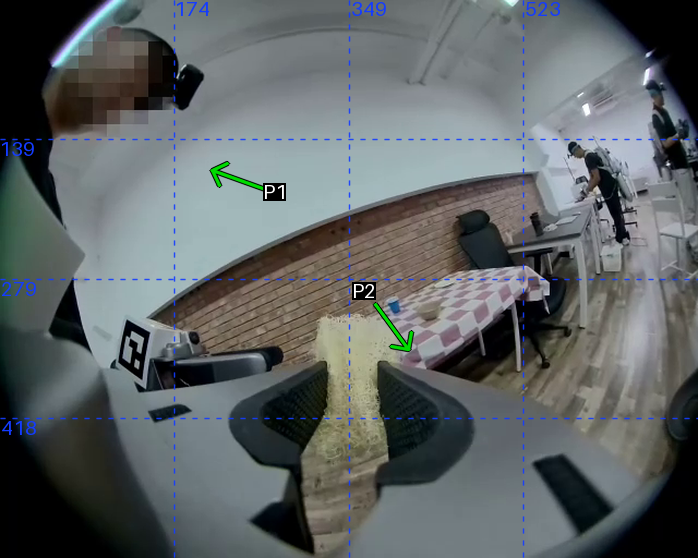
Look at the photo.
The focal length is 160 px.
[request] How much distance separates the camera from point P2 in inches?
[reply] 21.4
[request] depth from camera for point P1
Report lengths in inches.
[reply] 32.9
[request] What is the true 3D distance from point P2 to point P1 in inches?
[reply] 63.3
